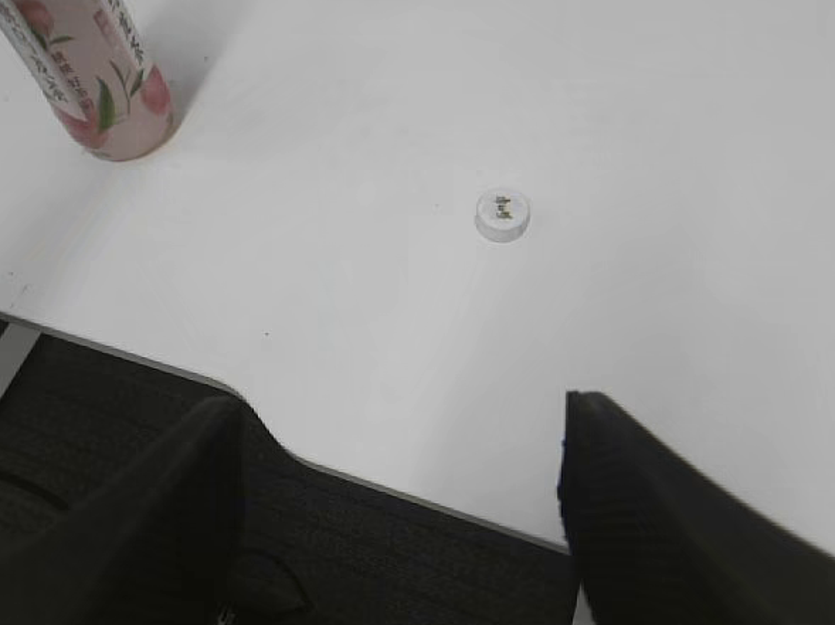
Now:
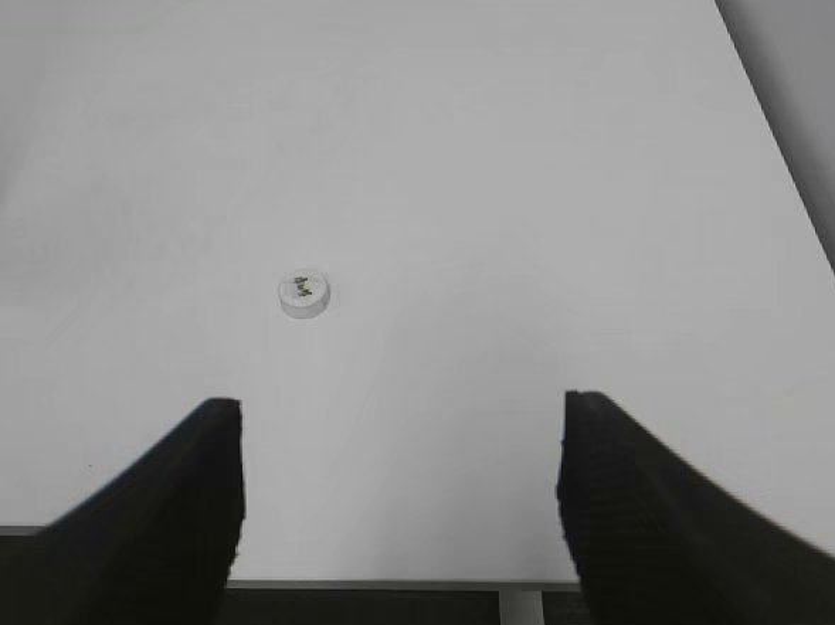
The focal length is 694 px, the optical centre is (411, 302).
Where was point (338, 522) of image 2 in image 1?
[486, 461]
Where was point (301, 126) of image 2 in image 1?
[537, 27]
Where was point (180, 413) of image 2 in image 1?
[355, 307]
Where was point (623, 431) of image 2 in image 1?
on the gripper
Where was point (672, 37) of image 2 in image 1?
out of view
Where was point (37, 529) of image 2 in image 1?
[207, 381]
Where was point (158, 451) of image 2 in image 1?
on the gripper
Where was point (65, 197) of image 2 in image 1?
[286, 57]
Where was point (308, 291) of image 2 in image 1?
[508, 214]
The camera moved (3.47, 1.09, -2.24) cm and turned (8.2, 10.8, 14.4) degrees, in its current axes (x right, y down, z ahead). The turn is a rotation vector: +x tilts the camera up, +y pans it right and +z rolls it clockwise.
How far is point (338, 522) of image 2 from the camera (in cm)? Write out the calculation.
In image 1: (486, 461)
Lens distortion: small
With the camera's turn undone = (486, 461) rotated by (-8.2, -10.8, -14.4) degrees = (408, 559)
Shift in x = 408 - 338 = 70 px
Pixels from centre = 408 - 411 = -3 px
Depth = (focal length * move right - pixels from centre * move ahead) / shift = (694 * 3.47 - (-3) * (-2.24)) / 70 = (2408.18 - 6.72) / 70 = 2401.46 / 70 = 34.3 cm
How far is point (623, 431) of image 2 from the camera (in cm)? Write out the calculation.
In image 1: it moves with the camera, so can't triangulate
Depth: about 10.2 cm
